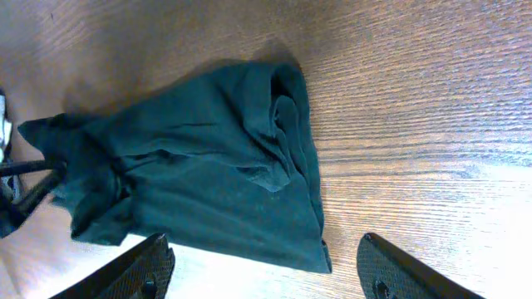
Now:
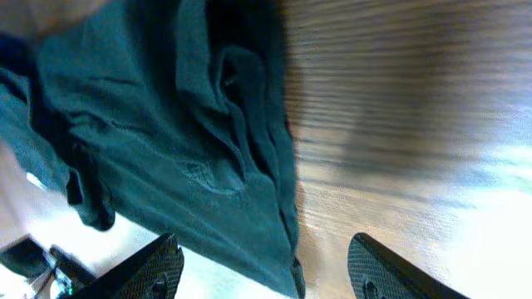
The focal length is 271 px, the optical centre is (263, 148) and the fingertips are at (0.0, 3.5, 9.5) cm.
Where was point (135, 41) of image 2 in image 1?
[217, 97]
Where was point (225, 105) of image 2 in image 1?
[275, 131]
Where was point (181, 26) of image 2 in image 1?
[248, 88]
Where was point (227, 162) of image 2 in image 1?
[279, 164]
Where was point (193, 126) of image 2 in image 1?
[255, 145]
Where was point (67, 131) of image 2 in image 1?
[123, 174]
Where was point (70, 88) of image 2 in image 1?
[150, 136]
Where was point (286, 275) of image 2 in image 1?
[318, 250]
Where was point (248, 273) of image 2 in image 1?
[284, 263]
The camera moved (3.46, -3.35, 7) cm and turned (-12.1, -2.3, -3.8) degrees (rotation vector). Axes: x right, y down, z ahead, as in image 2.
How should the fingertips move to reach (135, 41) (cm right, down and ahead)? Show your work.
Same point in image 1: (217, 97)
Lens distortion: small
With the camera's turn undone = (217, 97) rotated by (12.1, 2.3, 3.8) degrees = (231, 32)
Shift in x = 231 − 135 = 96 px
Pixels from centre = 231 − 263 = -32 px
Depth = (focal length × move right − pixels from centre × move ahead) / shift = (271 × 3.46 − (-32) × 7) / 96 = (937.66 − (-224)) / 96 = 1161.66 / 96 = 12.1 cm
Right of the camera = (x − centre x) × depth / focal length = (135 − 263) × 12.1 / 271 = -5.7 cm
Down from the camera = (y − centre y) × depth / focal length = (41 − 148) × 12.1 / 271 = -4.8 cm
From the fingertips = (right, down, depth) − fingertips = (-5.7, -4.8, 12.1) − (0.0, 3.5, 9.5) = (-5.7, -8.3, 2.6) cm
Between the fingers? no
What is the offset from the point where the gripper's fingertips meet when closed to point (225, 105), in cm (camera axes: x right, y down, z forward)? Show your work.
Same point in image 1: (275, 131)
Lens distortion: small
With the camera's turn undone = (275, 131) rotated by (12.1, 2.3, 3.8) degrees = (290, 73)
Shift in x = 290 − 225 = 65 px
Pixels from centre = 290 − 263 = 27 px
Depth = (focal length × move right − pixels from centre × move ahead) / shift = (271 × 3.46 − 27 × 7) / 65 = (937.66 − 189) / 65 = 748.66 / 65 = 11.5 cm
Right of the camera = (x − centre x) × depth / focal length = (225 − 263) × 11.5 / 271 = -1.6 cm
Down from the camera = (y − centre y) × depth / focal length = (105 − 148) × 11.5 / 271 = -1.8 cm
From the fingertips = (right, down, depth) − fingertips = (-1.6, -1.8, 11.5) − (0.0, 3.5, 9.5) = (-1.6, -5.3, 2.0) cm
Between the fingers? no
